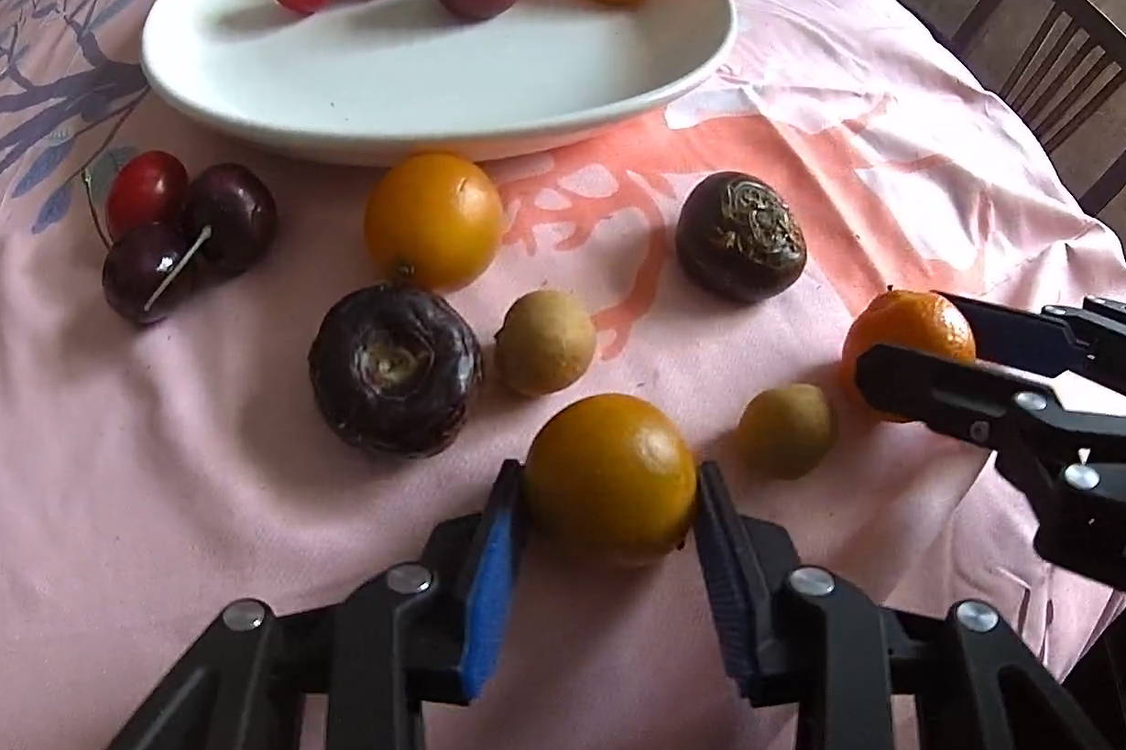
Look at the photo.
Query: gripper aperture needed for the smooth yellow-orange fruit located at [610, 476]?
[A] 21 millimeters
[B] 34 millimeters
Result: B
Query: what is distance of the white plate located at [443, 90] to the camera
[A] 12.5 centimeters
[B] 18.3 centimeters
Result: B
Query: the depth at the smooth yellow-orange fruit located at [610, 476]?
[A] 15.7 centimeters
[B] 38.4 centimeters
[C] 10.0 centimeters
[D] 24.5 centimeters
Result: C
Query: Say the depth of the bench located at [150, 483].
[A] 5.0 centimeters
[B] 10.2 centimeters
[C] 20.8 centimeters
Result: B
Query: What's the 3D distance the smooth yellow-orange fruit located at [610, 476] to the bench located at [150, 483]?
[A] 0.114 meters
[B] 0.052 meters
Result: A
